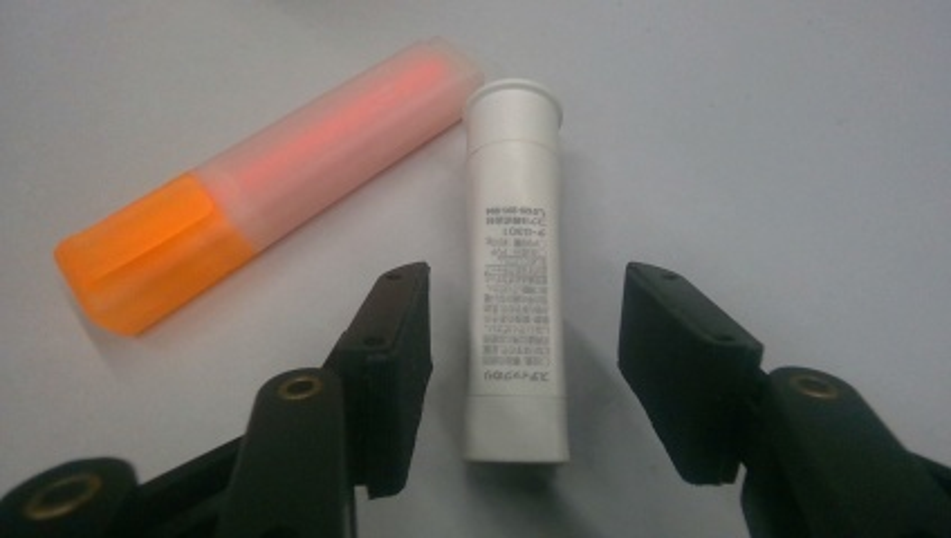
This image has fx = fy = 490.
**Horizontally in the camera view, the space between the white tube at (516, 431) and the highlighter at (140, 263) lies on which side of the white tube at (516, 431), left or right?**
Left

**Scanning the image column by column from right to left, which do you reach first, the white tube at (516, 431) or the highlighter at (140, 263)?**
The white tube

